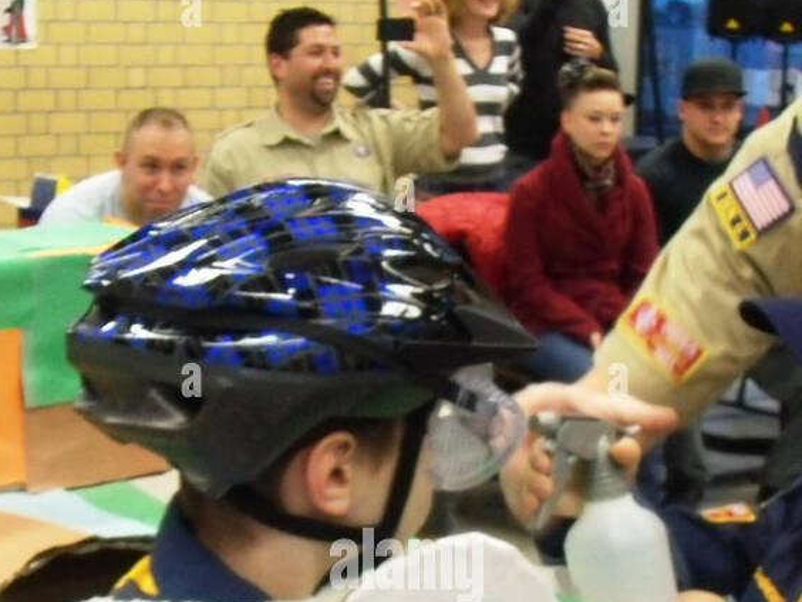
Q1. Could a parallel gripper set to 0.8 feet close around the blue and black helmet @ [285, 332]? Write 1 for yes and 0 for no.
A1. 1

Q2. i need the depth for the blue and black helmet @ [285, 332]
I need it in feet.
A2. 6.3 feet.

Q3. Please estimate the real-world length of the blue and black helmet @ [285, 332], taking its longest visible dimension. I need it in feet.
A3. 1.0 feet.

